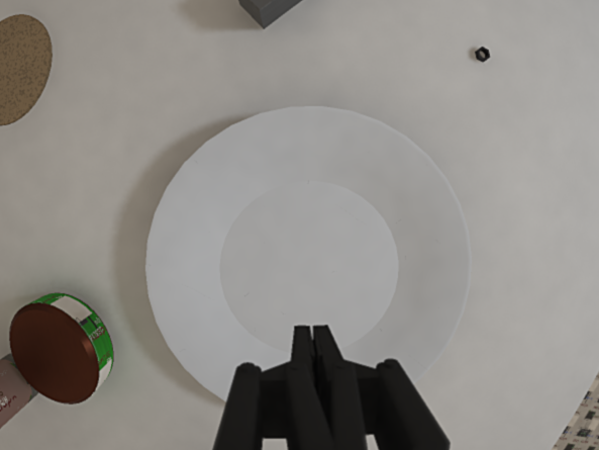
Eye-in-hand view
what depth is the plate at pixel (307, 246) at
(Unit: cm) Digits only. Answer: 26.1
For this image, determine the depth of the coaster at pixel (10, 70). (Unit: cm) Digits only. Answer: 24.0
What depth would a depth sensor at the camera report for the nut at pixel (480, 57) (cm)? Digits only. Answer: 24.4
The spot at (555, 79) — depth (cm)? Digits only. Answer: 25.0
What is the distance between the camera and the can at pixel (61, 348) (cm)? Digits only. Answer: 23.8
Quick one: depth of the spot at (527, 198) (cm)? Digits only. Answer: 26.2
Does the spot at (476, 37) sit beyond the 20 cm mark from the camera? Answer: yes
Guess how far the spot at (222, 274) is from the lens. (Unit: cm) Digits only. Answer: 26.3
